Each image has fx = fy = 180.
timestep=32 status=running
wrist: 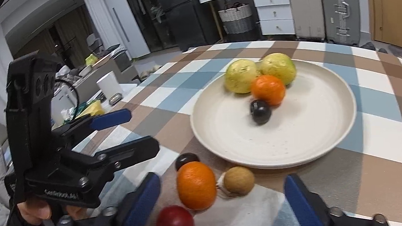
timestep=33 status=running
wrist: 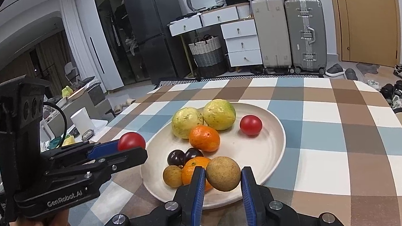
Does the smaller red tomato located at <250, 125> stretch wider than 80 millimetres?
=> no
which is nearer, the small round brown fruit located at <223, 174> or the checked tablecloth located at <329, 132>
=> The small round brown fruit is closer.
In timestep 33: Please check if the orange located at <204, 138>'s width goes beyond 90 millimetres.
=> no
